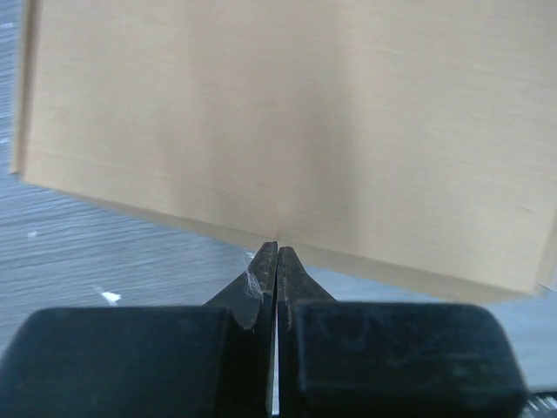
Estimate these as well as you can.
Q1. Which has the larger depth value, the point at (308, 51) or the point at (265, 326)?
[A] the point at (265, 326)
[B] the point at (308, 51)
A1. B

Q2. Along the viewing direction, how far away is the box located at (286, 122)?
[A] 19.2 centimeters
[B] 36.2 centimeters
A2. A

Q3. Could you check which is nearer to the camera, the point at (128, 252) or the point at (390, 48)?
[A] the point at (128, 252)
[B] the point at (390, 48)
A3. B

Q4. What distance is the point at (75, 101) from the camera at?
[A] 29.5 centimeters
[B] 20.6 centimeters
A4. B

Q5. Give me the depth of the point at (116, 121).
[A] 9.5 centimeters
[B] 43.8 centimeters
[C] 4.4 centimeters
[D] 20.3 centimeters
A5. D

